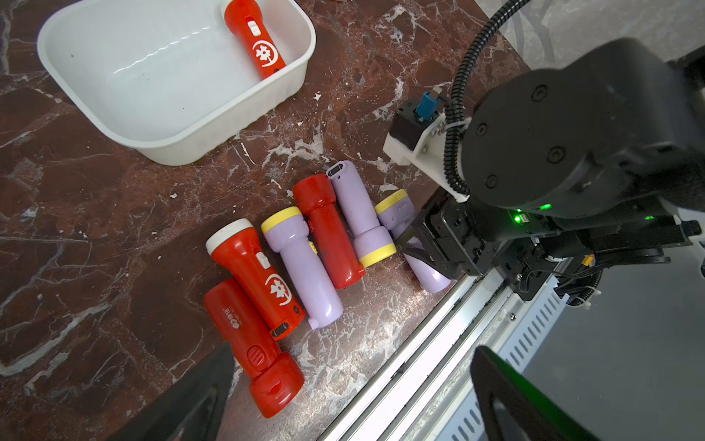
Q: Does reaching the aluminium rail at pixel (419, 343) mean moving the hand left or right?
A: Right.
Q: How deep is the plain red flashlight at pixel (329, 229) relative to the fingertips, in the gripper's pointing direction? Roughly is fine. Write numbers in words.
A: Eighteen centimetres.
Q: Is the plain red flashlight at pixel (329, 229) on the gripper's right or left side?
A: Left.
Q: From where this photo was taken, how far away is the aluminium rail at pixel (419, 343)? Roughly is fine. Write numbers in words.
A: Thirty centimetres.
